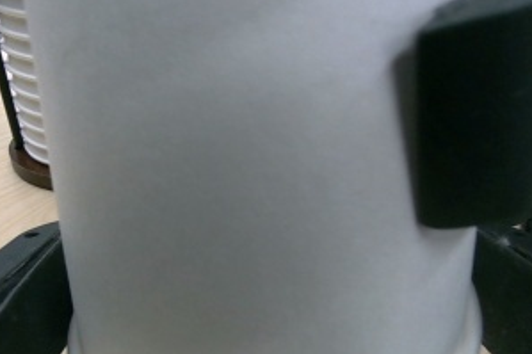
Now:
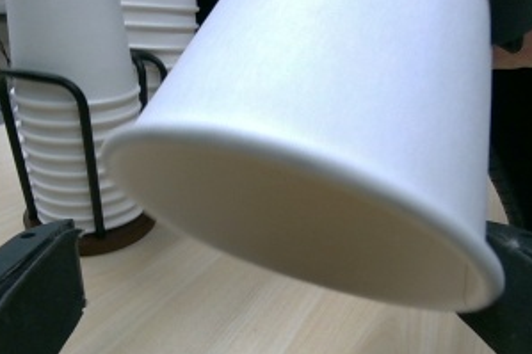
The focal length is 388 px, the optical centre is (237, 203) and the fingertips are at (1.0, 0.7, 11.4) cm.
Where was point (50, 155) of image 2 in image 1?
[34, 76]
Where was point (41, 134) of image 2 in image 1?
[26, 51]
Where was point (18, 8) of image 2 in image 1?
out of view
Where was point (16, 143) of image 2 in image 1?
[0, 63]
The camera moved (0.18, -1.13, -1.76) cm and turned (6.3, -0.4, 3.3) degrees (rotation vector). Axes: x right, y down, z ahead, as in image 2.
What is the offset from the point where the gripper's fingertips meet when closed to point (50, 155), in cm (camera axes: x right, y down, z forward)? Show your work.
In image 1: (34, 76)
Lens distortion: small
Without the rotation = (34, 76) rotated by (-6.3, 0.4, -3.3) degrees = (37, 133)
Shift in y = 133 − 155 = -22 px
Pixels from centre = 133 − 203 = -70 px
Depth = (focal length × move down − pixels from centre × move ahead) / shift = (388 × (-1.13) − (-70) × (-1.76)) / (-22) = (-438.44 − 123.2) / (-22) = -561.64 / (-22) = 25.5 cm
Right of the camera = (x − centre x) × depth / focal length = (50 − 237) × 25.5 / 388 = -12.3 cm
Down from the camera = (y − centre y) × depth / focal length = (155 − 203) × 25.5 / 388 = -3.2 cm
From the fingertips = (right, down, depth) − fingertips = (-12.3, -3.2, 25.5) − (1.0, 0.7, 11.4) = (-13.3, -3.9, 14.1) cm
Between the fingers? no
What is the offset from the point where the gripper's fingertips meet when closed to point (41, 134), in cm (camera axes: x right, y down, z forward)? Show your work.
In image 1: (26, 51)
Lens distortion: small
Without the rotation = (26, 51) rotated by (-6.3, 0.4, -3.3) degrees = (30, 110)
Shift in y = 110 − 134 = -24 px
Pixels from centre = 110 − 203 = -93 px
Depth = (focal length × move down − pixels from centre × move ahead) / shift = (388 × (-1.13) − (-93) × (-1.76)) / (-24) = (-438.44 − 163.68) / (-24) = -602.12 / (-24) = 25.1 cm
Right of the camera = (x − centre x) × depth / focal length = (41 − 237) × 25.1 / 388 = -12.7 cm
Down from the camera = (y − centre y) × depth / focal length = (134 − 203) × 25.1 / 388 = -4.5 cm
From the fingertips = (right, down, depth) − fingertips = (-12.7, -4.5, 25.1) − (1.0, 0.7, 11.4) = (-13.7, -5.2, 13.7) cm
Between the fingers? no
